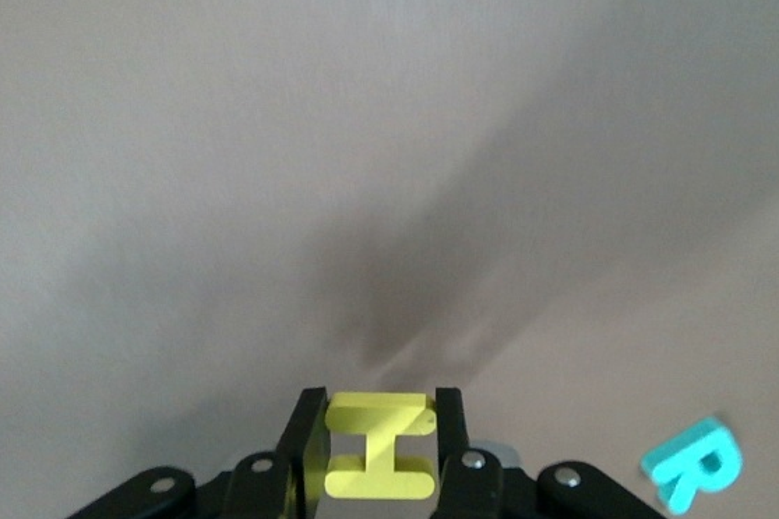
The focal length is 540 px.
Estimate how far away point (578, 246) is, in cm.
19.2
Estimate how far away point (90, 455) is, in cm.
19.0
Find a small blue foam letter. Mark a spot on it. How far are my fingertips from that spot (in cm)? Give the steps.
Where the fingertips would meet: pixel (380, 413), depth: about 16.4 cm
Small blue foam letter: pixel (702, 458), depth: about 21.4 cm
Forward = object depth - fingertip depth = 21.4 - 16.4 = 5.0 cm
Right of the fingertips: about 12.5 cm
Down from the fingertips: about 3.7 cm
Straight-line distance = sqrt(forward^2 + right^2 + down^2) = sqrt(5.0^2 + 12.5^2 + 3.7^2) = 14.0 cm
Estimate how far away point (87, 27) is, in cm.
16.4
